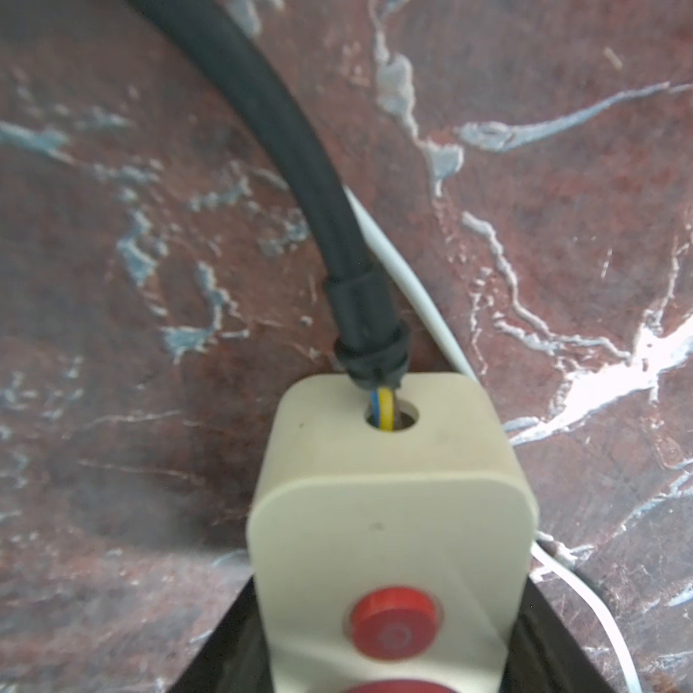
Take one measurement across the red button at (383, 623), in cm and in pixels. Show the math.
Actual size ≈ 1.5 cm
Edge pixels: (350, 623), (438, 623)
Apparent size = 438 - 350 = 88 px
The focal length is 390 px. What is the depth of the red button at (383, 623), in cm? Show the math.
Distance from the camera = focal length × actual size / apparent size = 390 × 1.5 / 88 = 6.6 cm
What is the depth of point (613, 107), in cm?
7.7
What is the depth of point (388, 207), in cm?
7.2
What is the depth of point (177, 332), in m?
0.071
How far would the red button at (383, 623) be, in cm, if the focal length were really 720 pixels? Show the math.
Distance from the camera = focal length × actual size / apparent size = 720 × 1.5 / 88 = 12.3 cm
